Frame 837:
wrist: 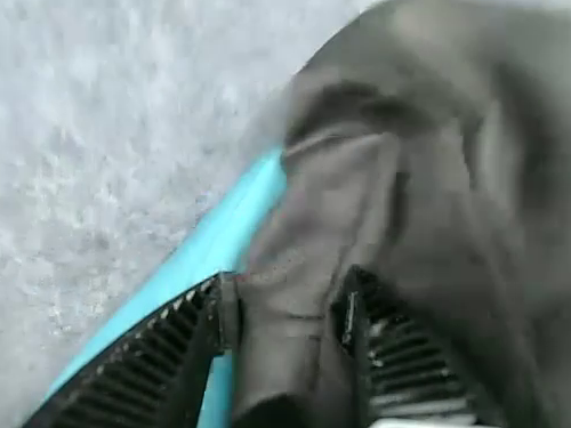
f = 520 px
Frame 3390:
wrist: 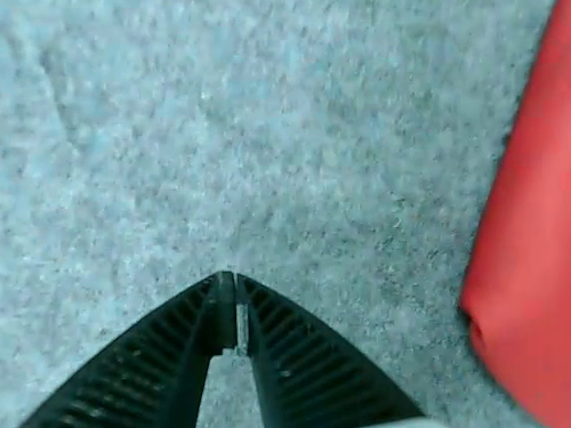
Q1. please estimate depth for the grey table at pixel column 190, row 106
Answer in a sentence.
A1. The grey table at pixel column 190, row 106 is at a depth of 14.4cm.

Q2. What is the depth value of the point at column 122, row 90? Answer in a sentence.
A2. The camera's distance to the point at column 122, row 90 comes out to 14.0cm.

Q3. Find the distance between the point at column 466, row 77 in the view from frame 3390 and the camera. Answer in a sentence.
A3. The scene depth at the point at column 466, row 77 in the view from frame 3390 is 16.3cm.

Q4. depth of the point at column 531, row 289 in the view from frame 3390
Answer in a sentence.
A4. The photo places the point at column 531, row 289 in the view from frame 3390 at a depth of 15.5cm.

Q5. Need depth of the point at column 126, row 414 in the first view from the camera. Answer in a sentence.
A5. The z-distance from the camera to the point at column 126, row 414 in the first view is 8.5cm.

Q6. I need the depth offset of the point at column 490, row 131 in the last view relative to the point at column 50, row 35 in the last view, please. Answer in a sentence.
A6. From the camera, the point at column 490, row 131 in the last view is more distant than the point at column 50, row 35 in the last view by 3.0cm.

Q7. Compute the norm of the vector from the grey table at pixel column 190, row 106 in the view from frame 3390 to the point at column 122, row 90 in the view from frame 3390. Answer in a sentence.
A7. Between the grey table at pixel column 190, row 106 in the view from frame 3390 and the point at column 122, row 90 in the view from frame 3390, the distance is 1.9cm.

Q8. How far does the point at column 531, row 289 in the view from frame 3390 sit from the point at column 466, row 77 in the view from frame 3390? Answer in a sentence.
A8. Between the point at column 466, row 77 in the view from frame 3390 and the point at column 531, row 289 in the view from frame 3390, the distance is 6.6cm.

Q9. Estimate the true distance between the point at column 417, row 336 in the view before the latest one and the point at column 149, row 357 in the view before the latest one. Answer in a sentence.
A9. The point at column 149, row 357 in the view before the latest one lies at a distance from the point at column 417, row 336 in the view before the latest one of about 5.1cm.

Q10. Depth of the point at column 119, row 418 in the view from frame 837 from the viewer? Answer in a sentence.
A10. Relative to the camera, the point at column 119, row 418 in the view from frame 837 sits at a depth of 8.4cm.

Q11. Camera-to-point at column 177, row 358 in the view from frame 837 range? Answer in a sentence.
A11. The point at column 177, row 358 in the view from frame 837 appears at a camera distance of 10.0cm.

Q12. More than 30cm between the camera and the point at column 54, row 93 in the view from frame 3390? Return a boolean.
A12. False

